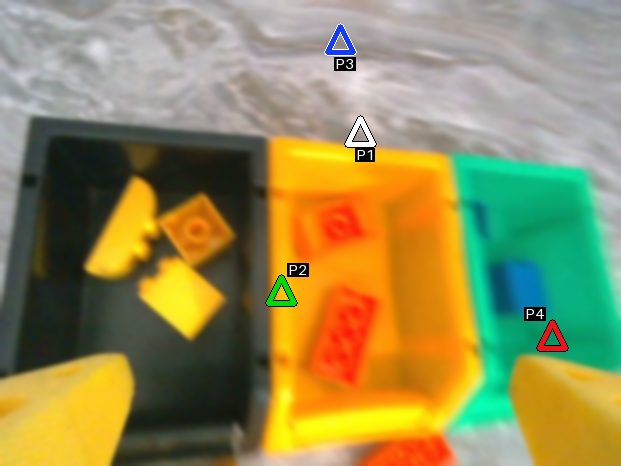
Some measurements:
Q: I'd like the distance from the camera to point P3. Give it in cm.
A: 35.0
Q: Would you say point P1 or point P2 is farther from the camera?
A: point P1
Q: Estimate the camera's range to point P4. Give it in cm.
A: 29.9
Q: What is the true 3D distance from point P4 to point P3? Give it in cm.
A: 31.3
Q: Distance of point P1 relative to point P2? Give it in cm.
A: 18.7
